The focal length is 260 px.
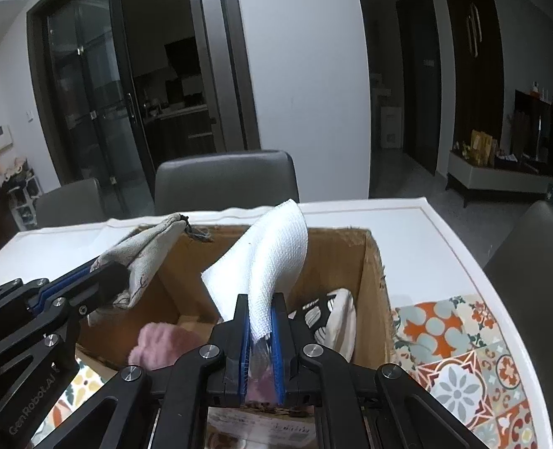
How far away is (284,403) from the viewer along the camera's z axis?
6.7cm

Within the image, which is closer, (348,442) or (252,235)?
(348,442)

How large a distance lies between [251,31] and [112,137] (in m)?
1.10

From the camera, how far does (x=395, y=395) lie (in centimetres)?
5.6

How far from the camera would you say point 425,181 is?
7.441ft

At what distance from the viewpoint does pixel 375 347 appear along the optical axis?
0.13 meters

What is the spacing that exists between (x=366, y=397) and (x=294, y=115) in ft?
4.22

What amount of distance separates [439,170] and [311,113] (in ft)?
5.99

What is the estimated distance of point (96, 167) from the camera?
1.49 meters

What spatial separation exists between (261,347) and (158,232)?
0.09 m

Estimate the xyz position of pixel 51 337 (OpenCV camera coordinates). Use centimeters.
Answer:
(-8.9, 4.5, 6.5)

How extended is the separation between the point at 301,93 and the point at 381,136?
2.33 m

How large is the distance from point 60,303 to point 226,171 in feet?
1.71

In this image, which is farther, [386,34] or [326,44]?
[386,34]

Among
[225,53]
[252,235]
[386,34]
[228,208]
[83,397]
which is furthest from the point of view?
[386,34]

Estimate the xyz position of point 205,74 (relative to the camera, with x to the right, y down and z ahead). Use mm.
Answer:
(-405, -902, 1301)

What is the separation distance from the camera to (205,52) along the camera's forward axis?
121.7 centimetres

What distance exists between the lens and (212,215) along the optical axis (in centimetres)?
55.0

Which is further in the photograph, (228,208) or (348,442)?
(228,208)

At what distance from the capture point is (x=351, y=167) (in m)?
1.34

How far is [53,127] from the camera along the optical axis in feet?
4.08

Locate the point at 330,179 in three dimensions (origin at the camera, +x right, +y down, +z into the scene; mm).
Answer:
(300, -248, 1383)

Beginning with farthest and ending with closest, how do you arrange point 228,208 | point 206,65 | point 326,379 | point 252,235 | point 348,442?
point 206,65, point 228,208, point 252,235, point 326,379, point 348,442
